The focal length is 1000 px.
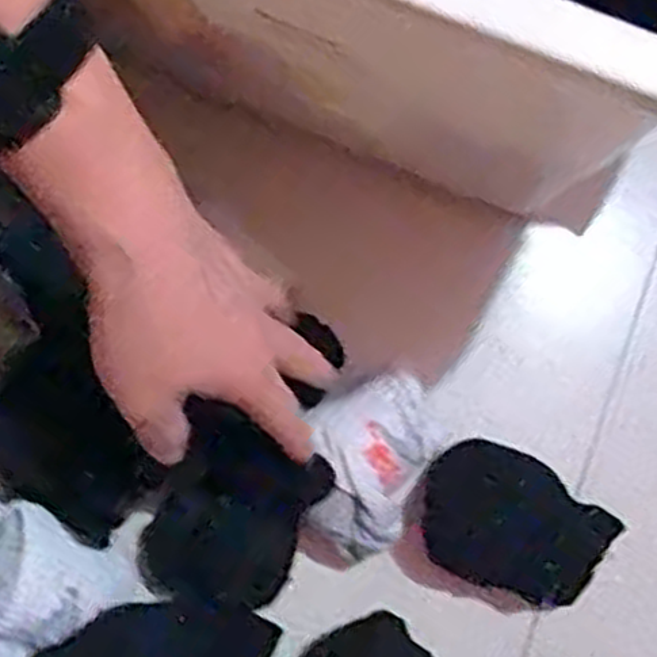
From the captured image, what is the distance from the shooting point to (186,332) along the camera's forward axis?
0.359m

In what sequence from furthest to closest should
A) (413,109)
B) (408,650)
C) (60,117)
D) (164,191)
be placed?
(408,650)
(413,109)
(164,191)
(60,117)

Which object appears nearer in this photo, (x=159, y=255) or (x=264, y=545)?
(x=159, y=255)

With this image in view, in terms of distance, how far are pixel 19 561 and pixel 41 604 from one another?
0.023 meters

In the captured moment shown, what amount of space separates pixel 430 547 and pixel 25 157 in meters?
0.320

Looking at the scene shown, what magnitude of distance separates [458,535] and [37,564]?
217 mm

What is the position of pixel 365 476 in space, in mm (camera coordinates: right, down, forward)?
(17, 71, 490)

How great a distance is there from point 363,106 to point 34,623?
11.57 inches

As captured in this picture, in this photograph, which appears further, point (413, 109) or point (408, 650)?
point (408, 650)

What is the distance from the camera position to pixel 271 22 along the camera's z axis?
1.369 feet

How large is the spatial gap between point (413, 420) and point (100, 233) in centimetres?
22.6

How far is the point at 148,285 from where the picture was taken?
34.3 centimetres

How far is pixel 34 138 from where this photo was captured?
1.011ft

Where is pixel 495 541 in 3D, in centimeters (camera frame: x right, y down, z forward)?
(8.7, 11.1, 53.4)

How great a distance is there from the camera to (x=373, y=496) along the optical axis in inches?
19.28

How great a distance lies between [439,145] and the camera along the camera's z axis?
1.641 ft

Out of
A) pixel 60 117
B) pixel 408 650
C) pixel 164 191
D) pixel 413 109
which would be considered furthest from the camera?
pixel 408 650

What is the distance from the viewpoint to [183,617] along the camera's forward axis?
1.631ft

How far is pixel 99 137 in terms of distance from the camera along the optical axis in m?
0.312

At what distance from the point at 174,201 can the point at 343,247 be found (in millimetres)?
305

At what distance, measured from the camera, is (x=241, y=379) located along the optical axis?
382mm

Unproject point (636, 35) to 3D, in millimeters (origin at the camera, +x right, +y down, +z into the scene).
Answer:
(91, -87, 299)

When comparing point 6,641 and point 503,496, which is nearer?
point 6,641
